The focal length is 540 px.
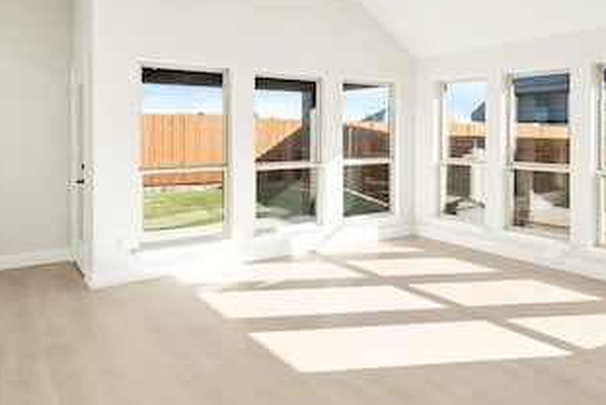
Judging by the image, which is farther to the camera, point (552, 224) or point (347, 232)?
point (347, 232)

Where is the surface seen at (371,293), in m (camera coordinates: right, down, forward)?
(0.62, 0.76, 4.75)

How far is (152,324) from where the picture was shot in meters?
4.34

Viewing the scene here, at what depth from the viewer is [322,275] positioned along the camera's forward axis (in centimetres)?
537

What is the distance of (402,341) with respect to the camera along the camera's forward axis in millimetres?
3696

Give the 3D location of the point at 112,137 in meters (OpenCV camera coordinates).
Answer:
(-1.64, -0.62, 5.18)

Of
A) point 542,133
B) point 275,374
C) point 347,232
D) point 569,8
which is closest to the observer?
point 275,374

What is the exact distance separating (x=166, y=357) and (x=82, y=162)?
285 cm

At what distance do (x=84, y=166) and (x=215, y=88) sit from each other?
1.40 metres

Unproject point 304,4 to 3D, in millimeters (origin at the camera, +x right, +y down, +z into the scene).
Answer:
(31, -2249, 5971)

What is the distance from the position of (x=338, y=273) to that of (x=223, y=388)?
2.31 m

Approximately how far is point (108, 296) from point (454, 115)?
168 inches

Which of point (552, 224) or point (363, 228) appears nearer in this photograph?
point (552, 224)

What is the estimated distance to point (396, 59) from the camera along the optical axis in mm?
6716

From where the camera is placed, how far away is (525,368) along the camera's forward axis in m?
3.17

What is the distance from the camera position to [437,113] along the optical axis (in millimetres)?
6708

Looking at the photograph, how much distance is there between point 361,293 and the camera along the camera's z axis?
476 centimetres

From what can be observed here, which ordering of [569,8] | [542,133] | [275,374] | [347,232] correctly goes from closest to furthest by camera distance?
[275,374] → [569,8] → [542,133] → [347,232]

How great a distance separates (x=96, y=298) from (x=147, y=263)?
59cm

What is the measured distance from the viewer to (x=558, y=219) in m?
5.38

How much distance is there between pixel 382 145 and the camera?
22.8ft

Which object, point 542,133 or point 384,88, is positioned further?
point 384,88

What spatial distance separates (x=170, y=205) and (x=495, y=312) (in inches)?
131
